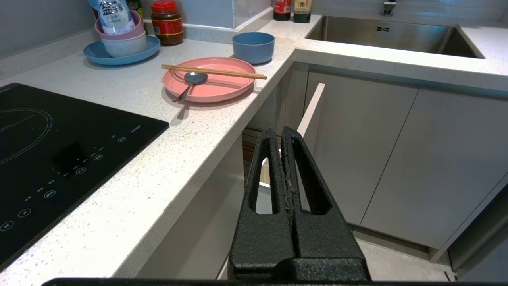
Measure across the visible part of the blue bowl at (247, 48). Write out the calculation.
Physical size ≈ 10.1 cm
Edge pixels: (233, 48), (274, 48)
Apparent size = 274 − 233 = 41 px
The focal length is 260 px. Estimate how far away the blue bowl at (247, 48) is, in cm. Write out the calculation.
Depth = focal length × physical size / apparent size = 260 × 10.1 / 41 = 64.0 cm
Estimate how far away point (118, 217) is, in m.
0.31
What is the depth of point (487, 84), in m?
0.64
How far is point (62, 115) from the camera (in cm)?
46.0
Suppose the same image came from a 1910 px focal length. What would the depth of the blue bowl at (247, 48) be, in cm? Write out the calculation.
Depth = focal length × physical size / apparent size = 1910 × 10.1 / 41 = 470.5 cm
